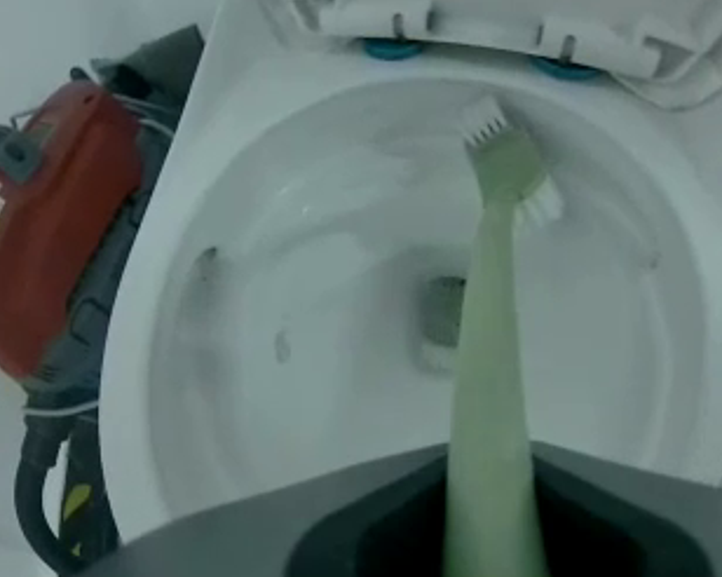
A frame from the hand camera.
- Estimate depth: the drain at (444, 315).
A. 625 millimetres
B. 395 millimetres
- B. 395 millimetres
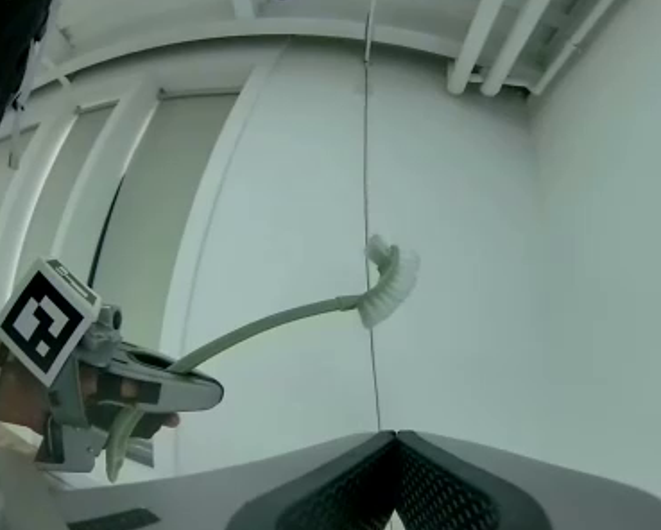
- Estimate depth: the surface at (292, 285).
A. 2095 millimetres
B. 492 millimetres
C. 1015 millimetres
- C. 1015 millimetres
